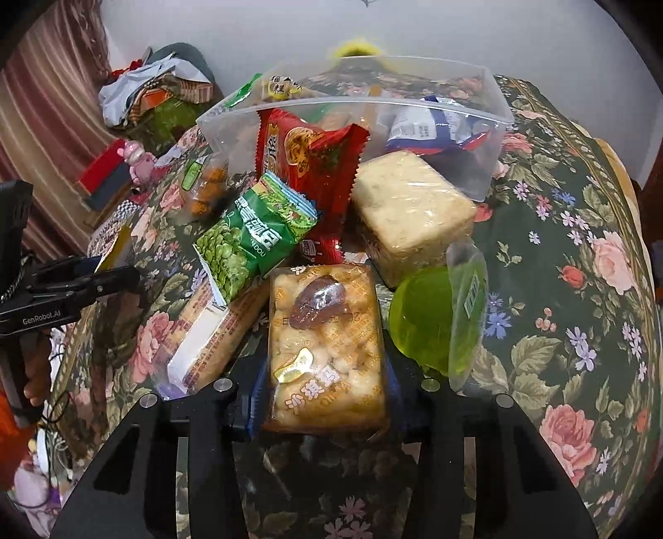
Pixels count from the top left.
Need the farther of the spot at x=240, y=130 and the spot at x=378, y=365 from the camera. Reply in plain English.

Between the spot at x=240, y=130 and the spot at x=378, y=365, the one lying at greater depth is the spot at x=240, y=130.

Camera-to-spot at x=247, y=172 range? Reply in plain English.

The spot at x=247, y=172 appears at a camera distance of 9.5 inches.

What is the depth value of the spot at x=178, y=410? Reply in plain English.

The z-distance from the camera to the spot at x=178, y=410 is 2.5 inches.

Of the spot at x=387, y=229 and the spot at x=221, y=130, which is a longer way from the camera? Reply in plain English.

Seen from the camera, of the spot at x=387, y=229 and the spot at x=221, y=130 the further one is the spot at x=221, y=130.

